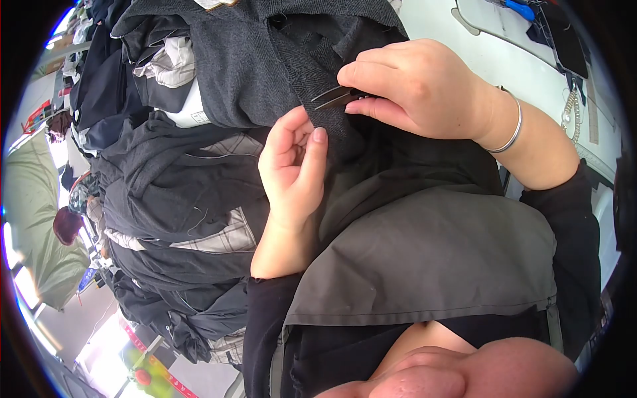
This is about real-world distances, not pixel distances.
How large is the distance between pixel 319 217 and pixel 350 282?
0.264m

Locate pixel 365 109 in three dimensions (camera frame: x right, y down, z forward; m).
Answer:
(0.039, -0.078, 0.151)

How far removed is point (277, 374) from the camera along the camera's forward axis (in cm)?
15.1

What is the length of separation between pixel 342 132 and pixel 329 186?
24.4 cm

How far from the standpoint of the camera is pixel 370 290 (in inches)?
6.57

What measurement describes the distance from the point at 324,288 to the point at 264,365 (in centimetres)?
11.1

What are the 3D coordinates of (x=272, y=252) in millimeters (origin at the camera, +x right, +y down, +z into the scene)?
(-62, 66, 272)

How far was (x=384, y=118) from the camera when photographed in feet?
0.491

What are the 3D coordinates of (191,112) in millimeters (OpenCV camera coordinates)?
(-235, -173, 302)

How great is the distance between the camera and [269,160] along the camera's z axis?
6.79 inches

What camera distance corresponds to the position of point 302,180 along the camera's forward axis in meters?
0.178

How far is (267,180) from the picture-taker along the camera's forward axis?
7.22 inches

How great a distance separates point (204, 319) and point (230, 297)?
0.102m

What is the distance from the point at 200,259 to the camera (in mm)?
351

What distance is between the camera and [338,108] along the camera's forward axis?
0.160 meters

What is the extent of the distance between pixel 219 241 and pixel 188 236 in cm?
6.7

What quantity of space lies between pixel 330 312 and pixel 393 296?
6.0 cm

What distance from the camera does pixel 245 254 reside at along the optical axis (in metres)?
0.381
